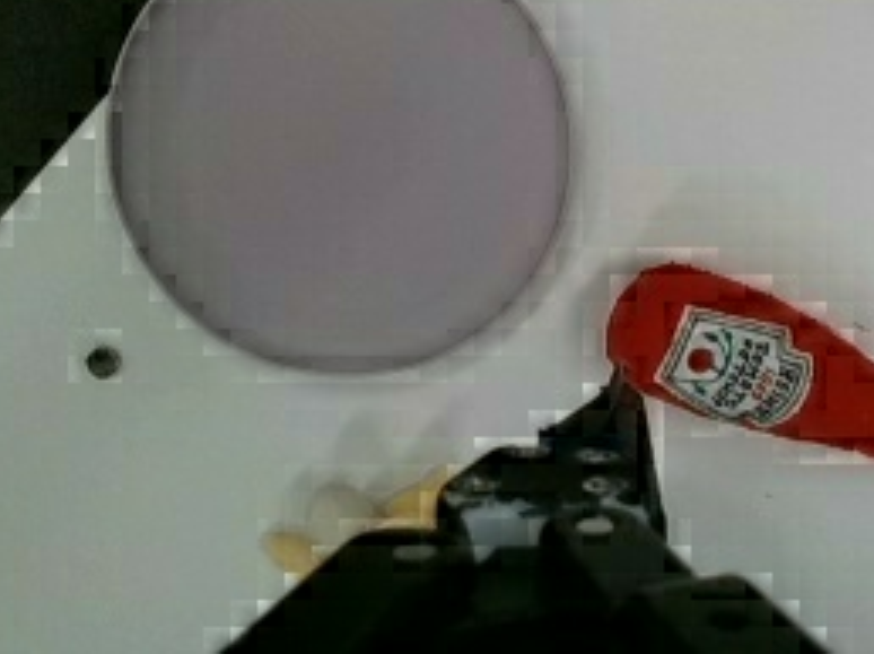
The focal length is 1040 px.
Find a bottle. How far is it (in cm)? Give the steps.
Position in the image: (767, 384)
Opposite edges: (748, 424), (788, 305)
Size in pixels = √((788 - 748)² + (424 - 305)²) = 126 px
Actual size ≈ 6.6 cm
Depth = focal length · actual size / size in pixels = 1040 · 6.6 / 126 = 54.5 cm
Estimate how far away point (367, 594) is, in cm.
9.8
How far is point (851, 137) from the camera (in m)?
0.587
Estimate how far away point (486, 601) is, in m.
0.106
